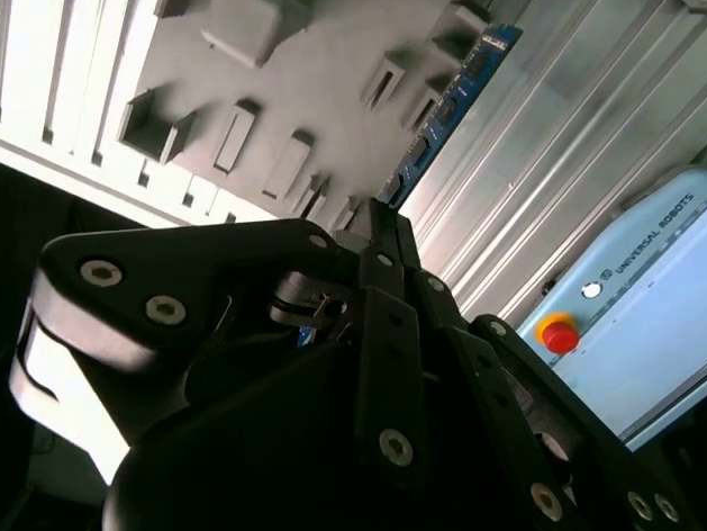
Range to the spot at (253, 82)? 0.328 metres
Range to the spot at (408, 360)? 0.087 metres
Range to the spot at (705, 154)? 0.358 metres
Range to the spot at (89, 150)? 0.366 metres
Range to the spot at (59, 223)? 1.267 metres
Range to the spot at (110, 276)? 0.075 metres
